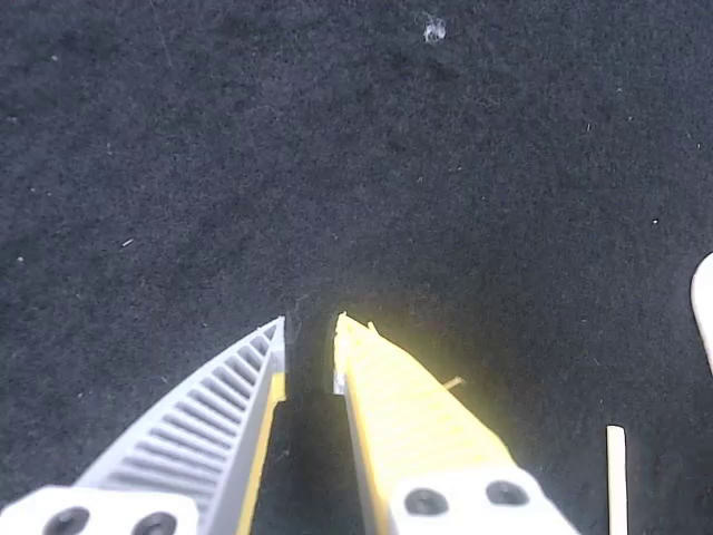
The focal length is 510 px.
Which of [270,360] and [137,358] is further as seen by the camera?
[137,358]

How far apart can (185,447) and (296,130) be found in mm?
103

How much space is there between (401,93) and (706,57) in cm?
14.0

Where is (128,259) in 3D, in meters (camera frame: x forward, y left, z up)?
(0.144, 0.061, 0.000)

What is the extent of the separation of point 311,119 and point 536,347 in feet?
0.360

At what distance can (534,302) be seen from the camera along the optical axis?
0.588ft

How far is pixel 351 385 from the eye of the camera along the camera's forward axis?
113 millimetres

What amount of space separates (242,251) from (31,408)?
0.228ft

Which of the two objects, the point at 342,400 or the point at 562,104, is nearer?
the point at 342,400

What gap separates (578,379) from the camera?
18.3cm

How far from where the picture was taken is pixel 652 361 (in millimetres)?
192

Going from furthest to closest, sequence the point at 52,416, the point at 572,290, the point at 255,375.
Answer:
the point at 572,290 → the point at 52,416 → the point at 255,375

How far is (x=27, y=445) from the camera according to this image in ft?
0.441

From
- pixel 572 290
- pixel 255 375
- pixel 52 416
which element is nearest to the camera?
pixel 255 375

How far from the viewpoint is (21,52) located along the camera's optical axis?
0.458ft

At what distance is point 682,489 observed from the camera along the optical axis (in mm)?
193

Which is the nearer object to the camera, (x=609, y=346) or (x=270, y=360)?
(x=270, y=360)

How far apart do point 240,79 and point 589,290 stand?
0.465 ft

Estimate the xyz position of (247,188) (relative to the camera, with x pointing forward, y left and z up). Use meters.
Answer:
(0.154, 0.029, 0.022)

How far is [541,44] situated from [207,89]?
0.397 feet

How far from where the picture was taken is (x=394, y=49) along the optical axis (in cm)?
16.9

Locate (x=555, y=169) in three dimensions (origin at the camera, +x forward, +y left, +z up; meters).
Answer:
(0.184, -0.077, 0.033)

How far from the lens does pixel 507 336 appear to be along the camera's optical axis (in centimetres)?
17.6
